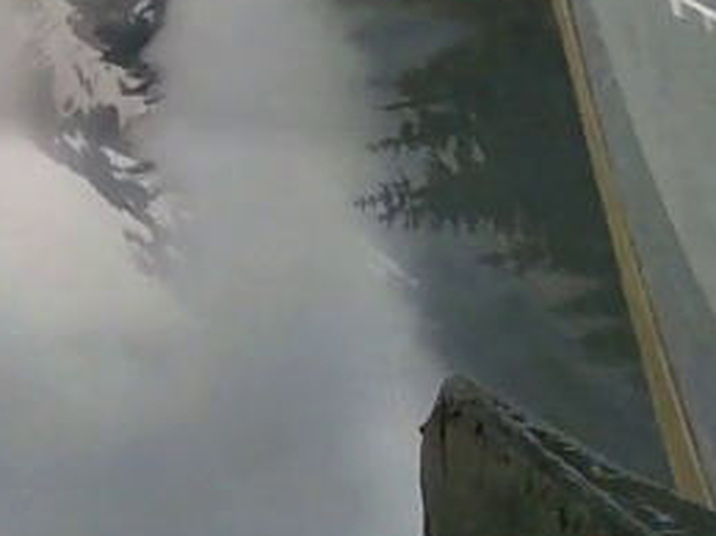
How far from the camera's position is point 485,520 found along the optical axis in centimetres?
12.9

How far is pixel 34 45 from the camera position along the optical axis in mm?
240

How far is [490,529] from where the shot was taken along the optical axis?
0.127m

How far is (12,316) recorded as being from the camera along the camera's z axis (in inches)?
10.32

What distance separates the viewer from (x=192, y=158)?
260 millimetres

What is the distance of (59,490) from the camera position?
0.284m

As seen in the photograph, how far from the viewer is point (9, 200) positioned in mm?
252
